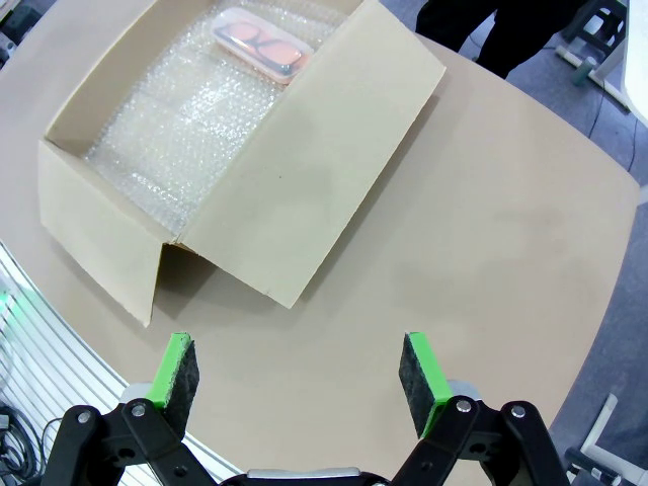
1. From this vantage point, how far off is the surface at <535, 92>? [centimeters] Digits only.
136.0
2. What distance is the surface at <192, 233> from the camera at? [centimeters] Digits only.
31.3
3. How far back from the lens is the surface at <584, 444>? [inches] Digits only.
41.4
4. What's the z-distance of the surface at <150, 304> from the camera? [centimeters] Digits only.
34.5
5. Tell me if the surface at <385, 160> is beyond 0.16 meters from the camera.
yes
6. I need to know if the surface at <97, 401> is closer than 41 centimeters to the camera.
no
